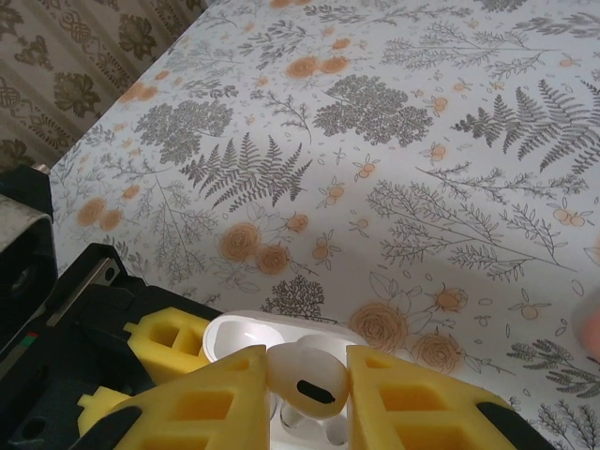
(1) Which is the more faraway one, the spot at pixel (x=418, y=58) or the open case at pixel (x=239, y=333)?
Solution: the spot at pixel (x=418, y=58)
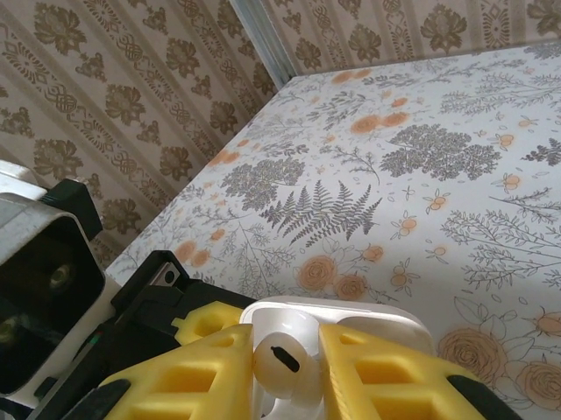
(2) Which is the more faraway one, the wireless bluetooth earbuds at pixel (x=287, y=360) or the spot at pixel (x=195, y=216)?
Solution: the spot at pixel (x=195, y=216)
